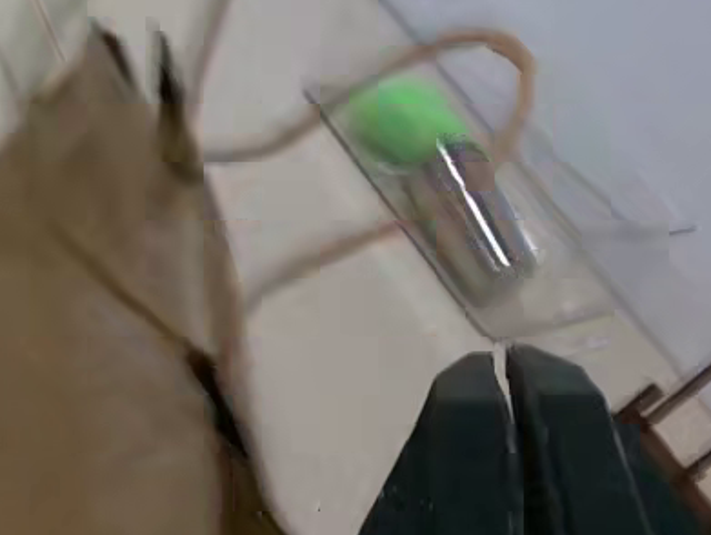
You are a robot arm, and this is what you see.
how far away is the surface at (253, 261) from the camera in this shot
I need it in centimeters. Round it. ~40 centimeters
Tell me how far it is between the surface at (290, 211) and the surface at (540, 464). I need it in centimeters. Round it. ~39 centimeters
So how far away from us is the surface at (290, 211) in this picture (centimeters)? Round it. ~45 centimeters
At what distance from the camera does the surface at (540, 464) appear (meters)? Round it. ~0.07 meters
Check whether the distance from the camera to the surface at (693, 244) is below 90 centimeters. yes
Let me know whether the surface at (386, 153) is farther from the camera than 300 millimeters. yes
